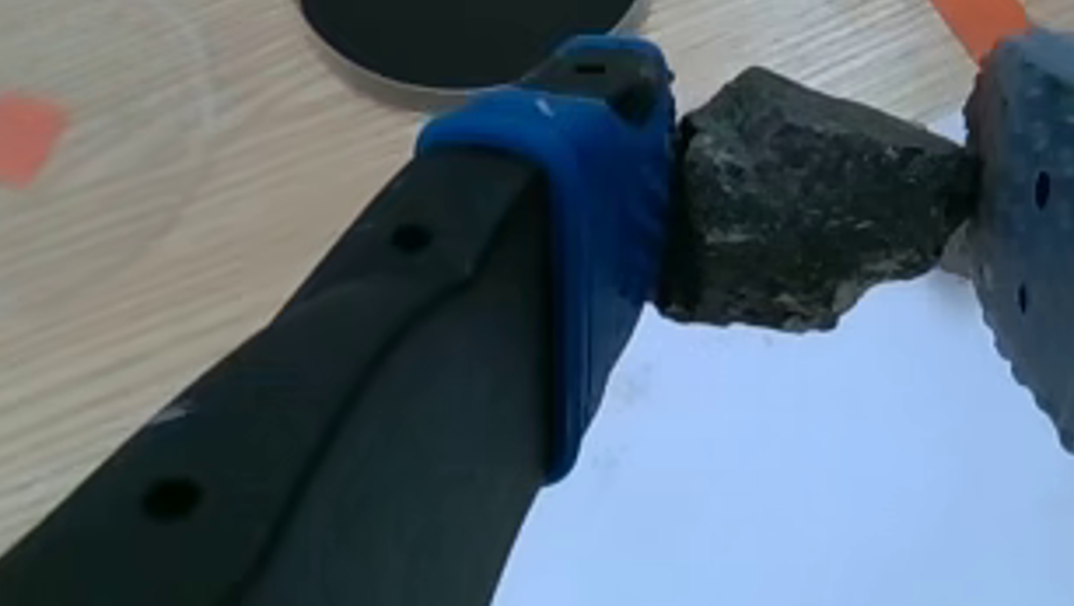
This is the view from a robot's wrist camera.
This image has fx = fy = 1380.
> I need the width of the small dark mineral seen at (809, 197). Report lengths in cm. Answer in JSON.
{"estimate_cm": 3.0}
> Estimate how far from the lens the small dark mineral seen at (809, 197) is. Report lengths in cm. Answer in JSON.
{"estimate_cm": 13.9}
